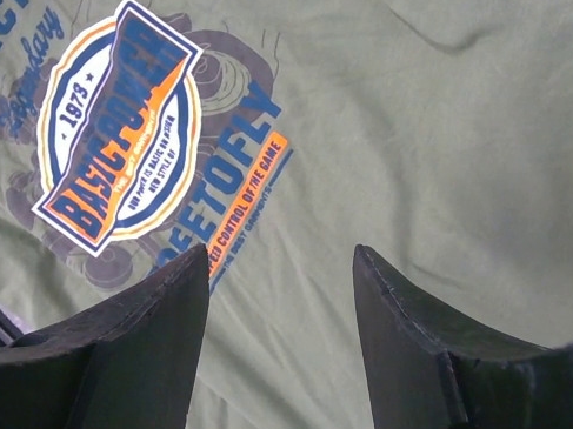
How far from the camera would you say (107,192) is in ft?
1.117

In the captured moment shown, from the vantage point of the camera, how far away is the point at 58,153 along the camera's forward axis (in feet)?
1.131

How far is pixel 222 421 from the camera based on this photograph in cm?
36.3

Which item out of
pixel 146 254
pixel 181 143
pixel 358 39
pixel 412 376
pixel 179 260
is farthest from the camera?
pixel 146 254

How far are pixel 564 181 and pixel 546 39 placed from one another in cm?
8.1

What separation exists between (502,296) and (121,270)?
0.864 feet

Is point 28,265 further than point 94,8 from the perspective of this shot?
Yes

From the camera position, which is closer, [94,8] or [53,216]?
[94,8]

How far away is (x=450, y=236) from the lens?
0.942ft

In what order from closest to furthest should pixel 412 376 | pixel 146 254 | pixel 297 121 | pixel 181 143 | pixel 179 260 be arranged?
pixel 412 376
pixel 179 260
pixel 297 121
pixel 181 143
pixel 146 254

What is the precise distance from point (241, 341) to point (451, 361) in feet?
0.972

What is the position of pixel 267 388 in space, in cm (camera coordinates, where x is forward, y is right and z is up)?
(34.3, -1.4, -12.7)

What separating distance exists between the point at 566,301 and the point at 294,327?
0.174m

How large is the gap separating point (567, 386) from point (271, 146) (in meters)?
0.273

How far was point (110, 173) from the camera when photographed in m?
0.335

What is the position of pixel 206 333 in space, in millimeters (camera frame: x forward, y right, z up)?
(344, -59, -87)

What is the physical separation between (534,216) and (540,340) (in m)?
0.080

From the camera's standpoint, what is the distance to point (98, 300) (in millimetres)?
366

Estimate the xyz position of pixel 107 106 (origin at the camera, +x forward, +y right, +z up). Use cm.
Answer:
(32.5, -12.6, 7.6)

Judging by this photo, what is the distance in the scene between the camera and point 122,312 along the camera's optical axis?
0.092 m

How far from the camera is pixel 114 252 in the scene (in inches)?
13.62

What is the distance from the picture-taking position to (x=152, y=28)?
0.993ft

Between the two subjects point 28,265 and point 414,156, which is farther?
point 28,265
